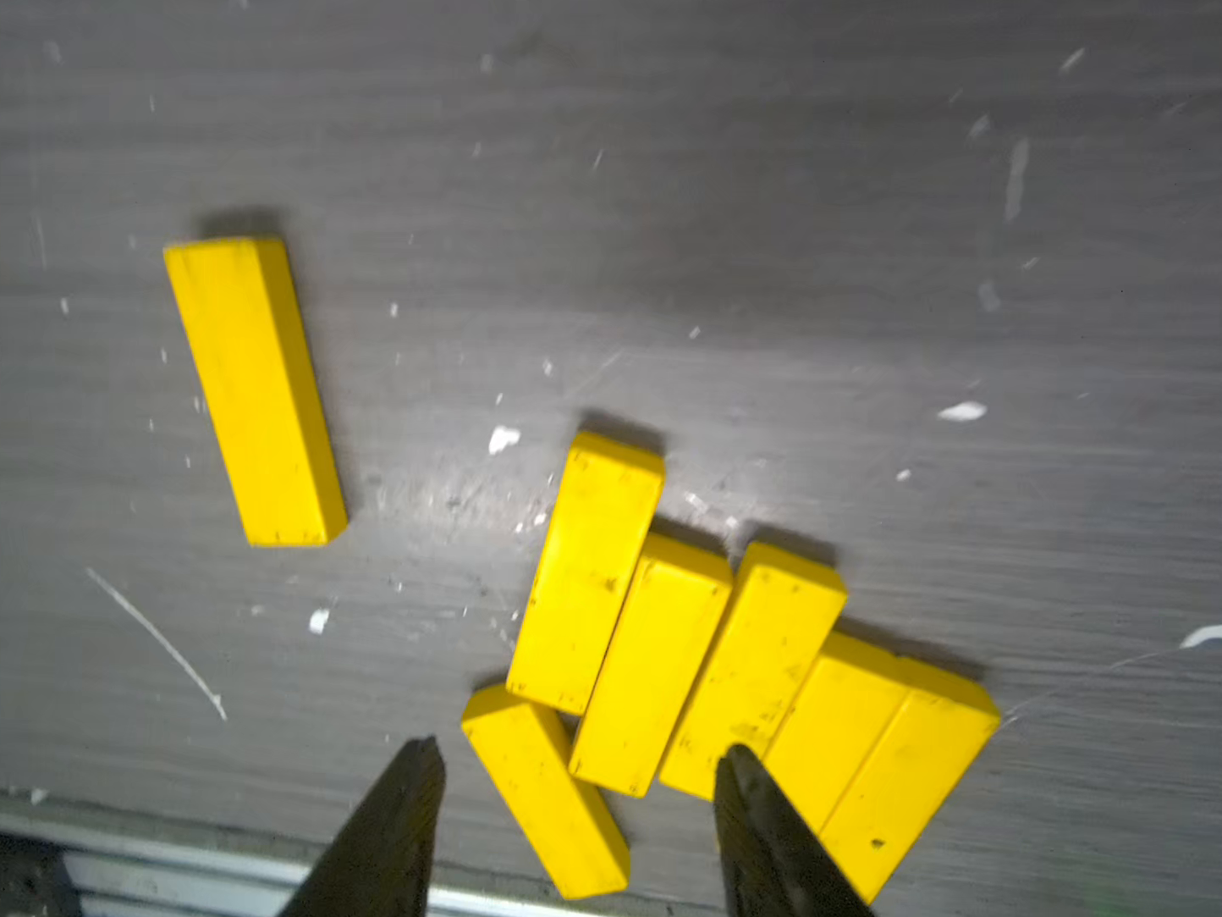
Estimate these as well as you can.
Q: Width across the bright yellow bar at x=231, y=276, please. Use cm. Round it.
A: 3 cm.
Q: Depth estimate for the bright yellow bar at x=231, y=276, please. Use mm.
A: 167 mm.
